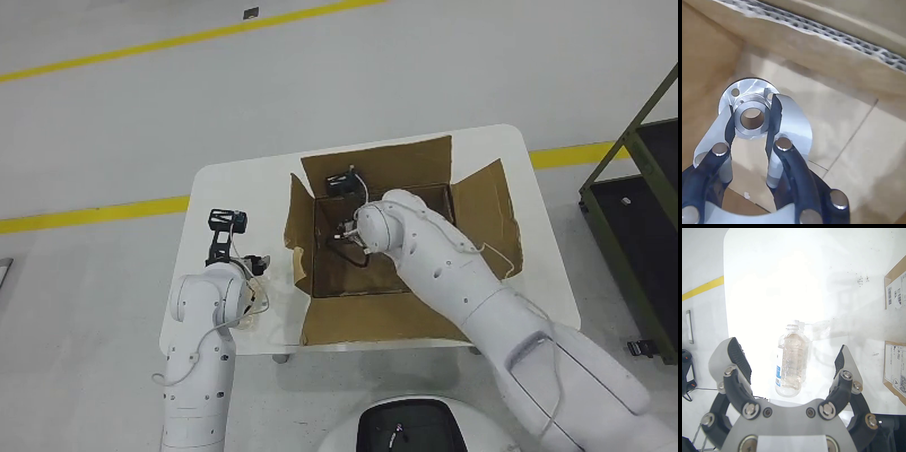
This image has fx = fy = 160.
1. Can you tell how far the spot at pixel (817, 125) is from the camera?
22 cm
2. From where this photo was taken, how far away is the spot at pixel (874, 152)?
22 cm
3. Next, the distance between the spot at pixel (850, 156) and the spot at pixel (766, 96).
15 cm
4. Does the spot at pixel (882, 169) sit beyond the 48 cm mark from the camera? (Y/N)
N
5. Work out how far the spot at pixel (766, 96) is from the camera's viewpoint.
13 cm
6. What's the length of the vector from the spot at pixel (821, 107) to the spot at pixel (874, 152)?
9 cm
